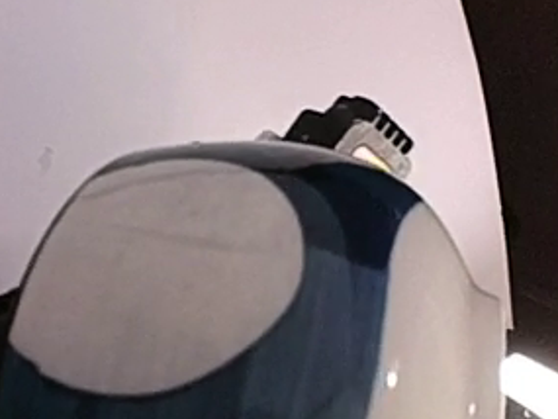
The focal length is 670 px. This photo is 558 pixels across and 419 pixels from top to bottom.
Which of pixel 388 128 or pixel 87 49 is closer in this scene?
pixel 388 128

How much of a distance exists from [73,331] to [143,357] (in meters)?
0.01

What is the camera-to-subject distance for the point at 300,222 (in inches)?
3.36

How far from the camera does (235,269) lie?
83mm

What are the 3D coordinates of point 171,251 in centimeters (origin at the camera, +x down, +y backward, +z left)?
(0.5, -8.6, 1.4)

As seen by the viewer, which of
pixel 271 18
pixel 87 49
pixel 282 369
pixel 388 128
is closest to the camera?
pixel 282 369

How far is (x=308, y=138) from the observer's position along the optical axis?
7.72 inches

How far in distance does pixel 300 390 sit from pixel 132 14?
0.63 meters

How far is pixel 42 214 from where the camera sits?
2.118 ft

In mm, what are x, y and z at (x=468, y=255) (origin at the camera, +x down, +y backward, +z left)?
(64, -937, -272)

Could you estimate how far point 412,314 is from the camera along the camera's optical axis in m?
0.08

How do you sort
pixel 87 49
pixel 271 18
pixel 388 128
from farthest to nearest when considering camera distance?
pixel 271 18, pixel 87 49, pixel 388 128

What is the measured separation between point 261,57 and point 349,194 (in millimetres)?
654

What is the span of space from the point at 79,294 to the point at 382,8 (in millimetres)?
756

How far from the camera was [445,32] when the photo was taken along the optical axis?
2.737ft

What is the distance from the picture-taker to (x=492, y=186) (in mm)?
931

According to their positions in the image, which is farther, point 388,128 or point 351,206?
point 388,128

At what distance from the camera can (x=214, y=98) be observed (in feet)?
2.32

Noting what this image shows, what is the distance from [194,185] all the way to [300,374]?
0.03 meters

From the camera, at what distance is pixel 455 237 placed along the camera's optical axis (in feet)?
3.01

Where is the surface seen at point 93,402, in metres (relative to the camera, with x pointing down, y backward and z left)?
(0.024, -0.077, 0.022)

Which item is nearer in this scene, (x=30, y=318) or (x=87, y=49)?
(x=30, y=318)
